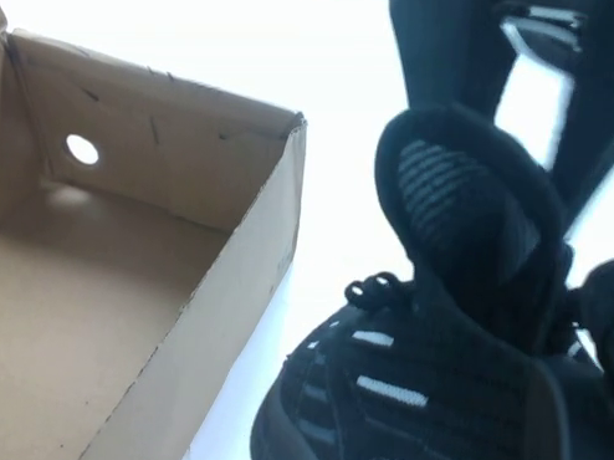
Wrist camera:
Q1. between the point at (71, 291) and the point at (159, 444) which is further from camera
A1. The point at (71, 291)

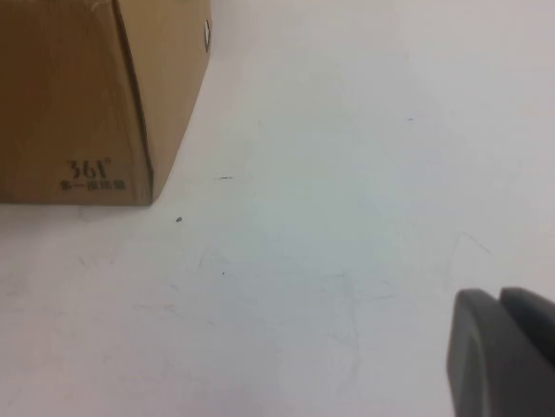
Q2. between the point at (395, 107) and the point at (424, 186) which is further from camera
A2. The point at (395, 107)

